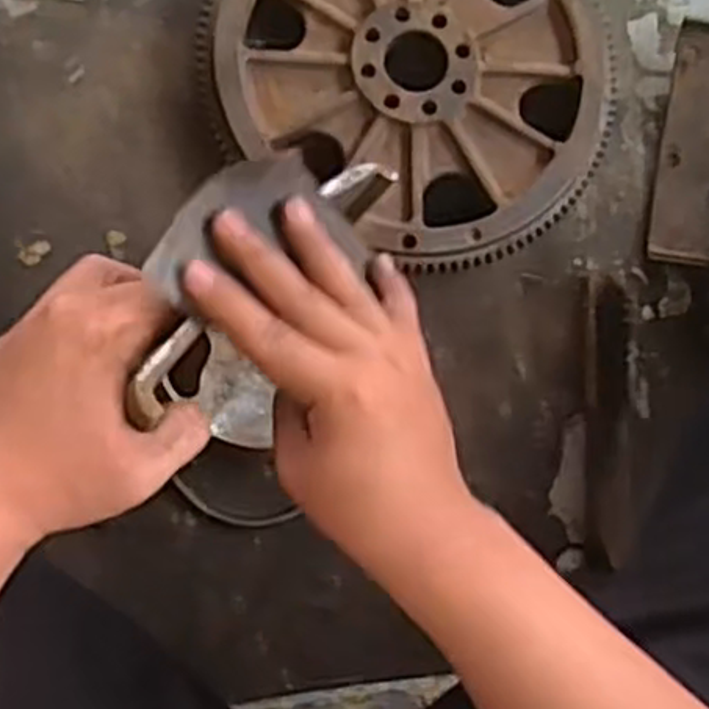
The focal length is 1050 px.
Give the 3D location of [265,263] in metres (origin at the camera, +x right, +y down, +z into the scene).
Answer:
(-0.039, -0.040, 0.481)

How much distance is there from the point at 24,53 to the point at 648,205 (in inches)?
19.50

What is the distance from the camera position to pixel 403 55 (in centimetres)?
80.6

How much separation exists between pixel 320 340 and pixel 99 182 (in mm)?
412

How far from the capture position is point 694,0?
2.856 ft

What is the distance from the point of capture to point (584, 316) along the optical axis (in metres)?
0.826

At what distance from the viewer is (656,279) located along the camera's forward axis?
845 mm

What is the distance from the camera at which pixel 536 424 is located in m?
0.822

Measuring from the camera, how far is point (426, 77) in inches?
31.68

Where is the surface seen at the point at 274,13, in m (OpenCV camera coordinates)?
(-0.058, -0.257, 0.815)

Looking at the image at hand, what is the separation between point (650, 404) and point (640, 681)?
41.7 cm

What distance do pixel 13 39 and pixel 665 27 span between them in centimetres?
51.2

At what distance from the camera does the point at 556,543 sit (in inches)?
32.16

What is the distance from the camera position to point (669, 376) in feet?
2.739

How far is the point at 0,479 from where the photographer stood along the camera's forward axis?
446 millimetres

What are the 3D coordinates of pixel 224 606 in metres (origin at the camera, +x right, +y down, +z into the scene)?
(-0.096, 0.190, 0.795)

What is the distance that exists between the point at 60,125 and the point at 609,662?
0.584 metres

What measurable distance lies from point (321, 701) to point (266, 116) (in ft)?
1.419
